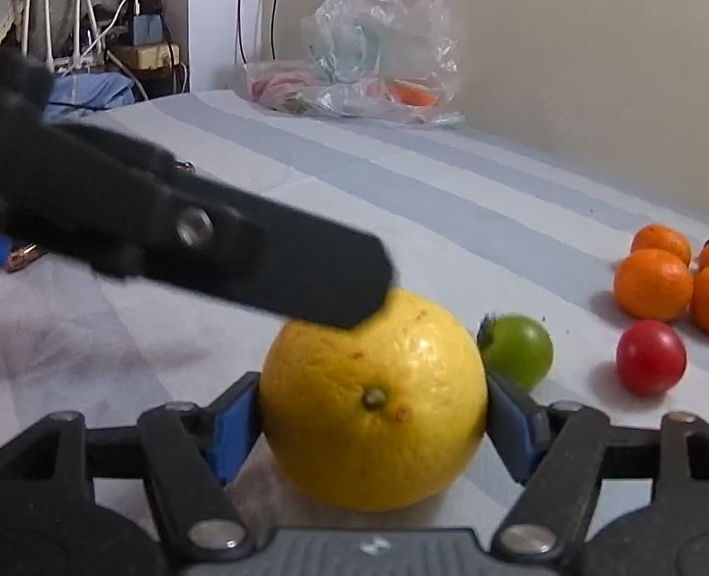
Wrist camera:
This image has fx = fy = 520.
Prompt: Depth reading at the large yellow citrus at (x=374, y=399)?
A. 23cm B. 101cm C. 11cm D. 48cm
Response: C.

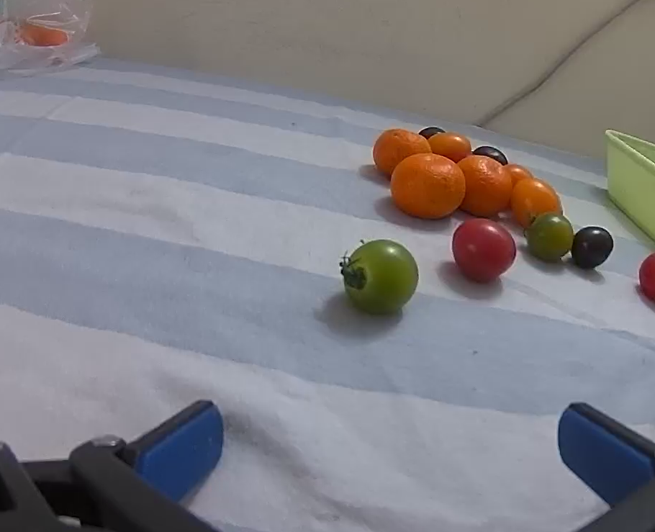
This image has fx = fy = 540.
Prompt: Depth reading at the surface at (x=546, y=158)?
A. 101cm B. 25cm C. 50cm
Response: C.

